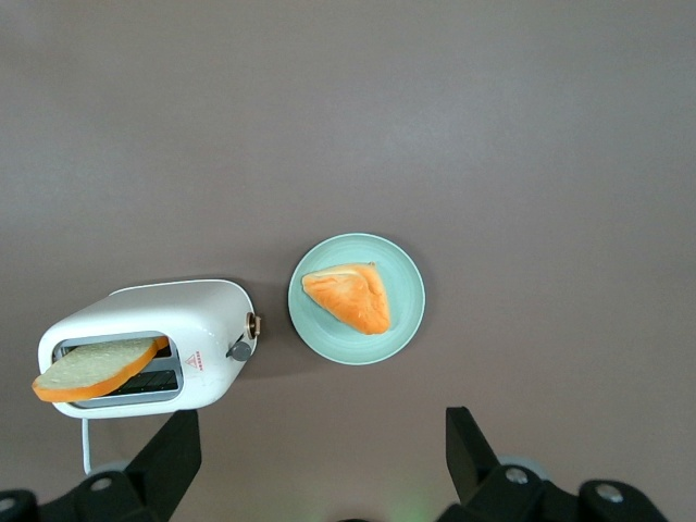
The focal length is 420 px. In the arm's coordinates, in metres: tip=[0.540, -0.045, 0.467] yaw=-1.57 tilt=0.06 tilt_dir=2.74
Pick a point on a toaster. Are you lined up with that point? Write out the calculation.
Toaster: at (209, 323)
Going straight down, the gripper lands at: (354, 240)
Error right in the picture: about -0.169 m
Error up in the picture: about -0.076 m
Picture right, in the arm's axes = (cos(yaw), sin(yaw)) = (cos(-1.57), sin(-1.57)) = (0.001, -1.000)
Picture up, in the arm's axes = (-sin(yaw), cos(yaw)) = (1.000, 0.001)
Move = error right * picture right + error up * picture up = -0.169 * (0.001, -1.000) + (-0.076) * (1.000, 0.001) = (-0.076, 0.169) m
New position = tip + move = (0.540, -0.045) + (-0.076, 0.169) = (0.464, 0.124) m
Length of the move = sqrt((-0.076)^2 + 0.169^2) = 0.185 m
Lined up (within 0.02 m)? 0.185 >= 0.02, so no
